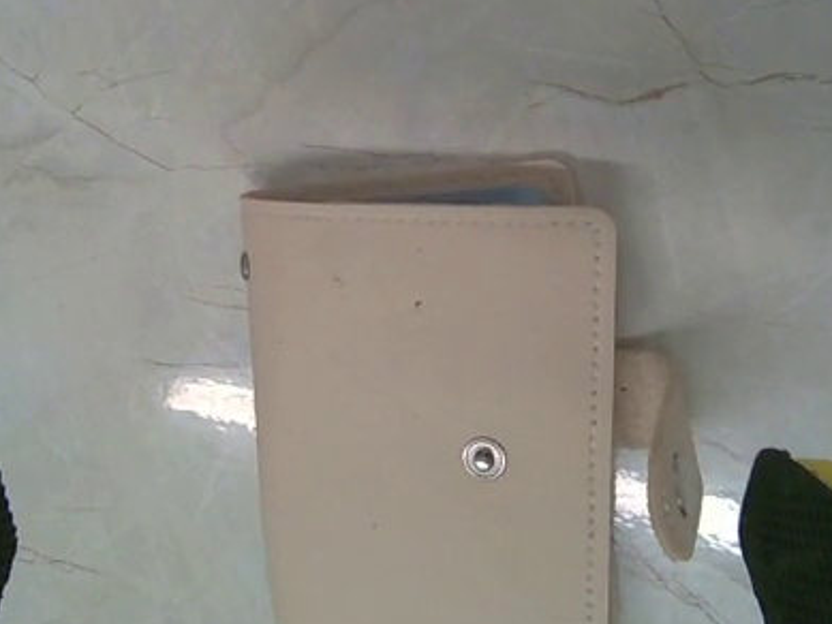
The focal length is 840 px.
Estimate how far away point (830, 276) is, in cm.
16.0
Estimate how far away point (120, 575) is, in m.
0.223
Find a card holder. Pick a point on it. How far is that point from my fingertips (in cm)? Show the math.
Where the fingertips would meet: pixel (377, 507), depth ≈ 9.3 cm
Card holder: pixel (443, 379), depth ≈ 17.1 cm
Forward = object depth - fingertip depth = 17.1 - 9.3 = 7.8 cm
Right of the fingertips ≈ 1.5 cm
Down from the fingertips ≈ 0.3 cm
Distance = √(forward² + right² + down²) = √(7.8² + 1.5² + 0.3²) = 7.9 cm
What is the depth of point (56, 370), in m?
0.222
